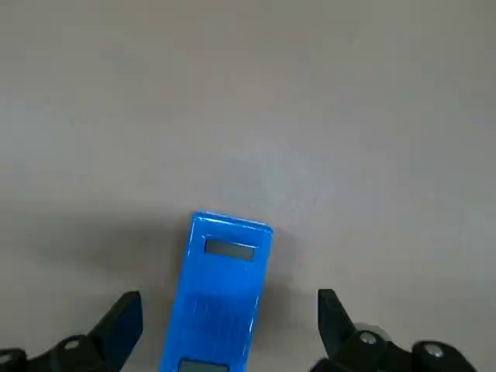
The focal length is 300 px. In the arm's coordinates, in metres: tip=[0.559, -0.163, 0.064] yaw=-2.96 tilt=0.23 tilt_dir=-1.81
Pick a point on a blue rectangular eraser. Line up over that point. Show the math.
Blue rectangular eraser: pixel (221, 291)
Where the gripper would land: (231, 281)
Gap right in the picture ≈ -0.006 m
Gap up in the picture ≈ -0.006 m
Picture right, in the arm's axes = (cos(yaw), sin(yaw)) = (cos(-2.96), sin(-2.96)) = (-0.984, -0.181)
Picture up, in the arm's axes = (-sin(yaw), cos(yaw)) = (0.181, -0.984)
Move = gap right × picture right + gap up × picture up = -0.006 × (-0.984, -0.181) + (-0.006) × (0.181, -0.984) = (0.005, 0.007) m
New position = tip + move = (0.559, -0.163) + (0.005, 0.007) = (0.564, -0.156) m
Length of the move = √(0.005² + 0.007²) = 0.009 m
Lined up before the move (within 0.02 m)? 0.009 < 0.02, so yes
